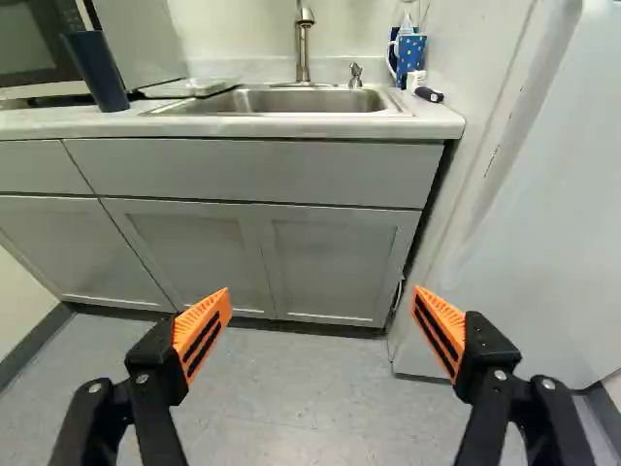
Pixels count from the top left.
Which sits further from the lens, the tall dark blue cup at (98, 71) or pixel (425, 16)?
pixel (425, 16)

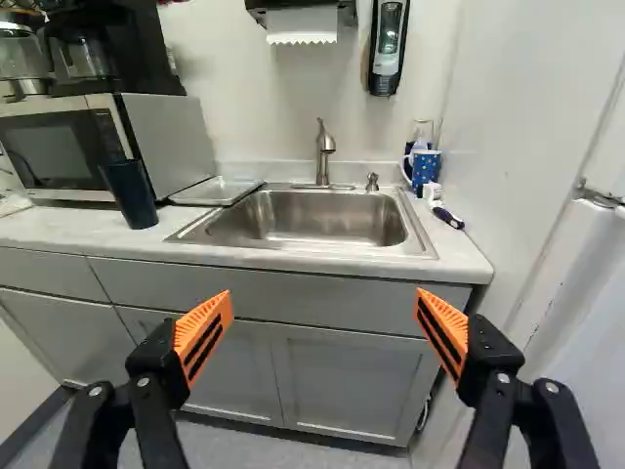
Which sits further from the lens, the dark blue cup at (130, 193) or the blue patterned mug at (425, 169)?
the blue patterned mug

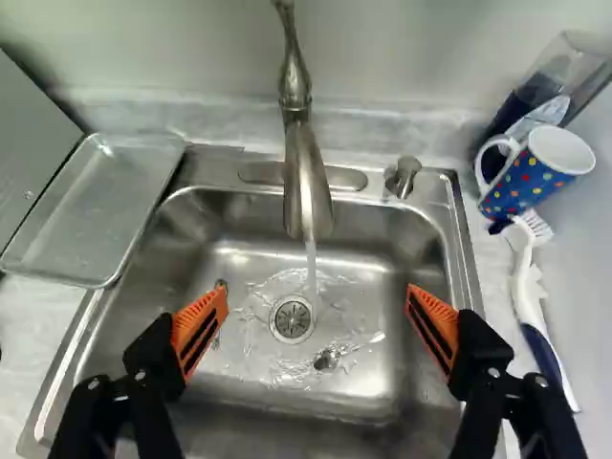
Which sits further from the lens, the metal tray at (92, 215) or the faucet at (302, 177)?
the metal tray

